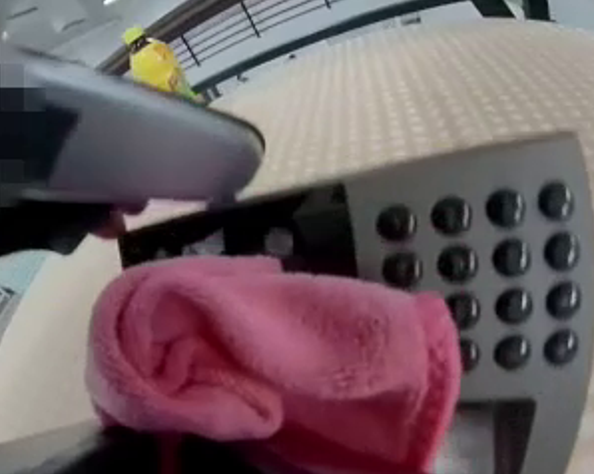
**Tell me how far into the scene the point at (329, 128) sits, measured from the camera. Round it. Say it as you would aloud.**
thirty-seven centimetres

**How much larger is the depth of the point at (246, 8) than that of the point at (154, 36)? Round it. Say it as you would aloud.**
five hundred sixteen centimetres

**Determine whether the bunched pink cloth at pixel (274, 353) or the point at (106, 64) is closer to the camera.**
the bunched pink cloth at pixel (274, 353)

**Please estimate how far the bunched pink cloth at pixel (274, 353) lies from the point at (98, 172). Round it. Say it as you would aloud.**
seven centimetres

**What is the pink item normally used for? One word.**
Cleaning

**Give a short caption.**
Pink cloth on a button panel

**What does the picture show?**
A bunched pink cloth is held against a grey device with rows of round black buttons, with a yellow bottle in the background.

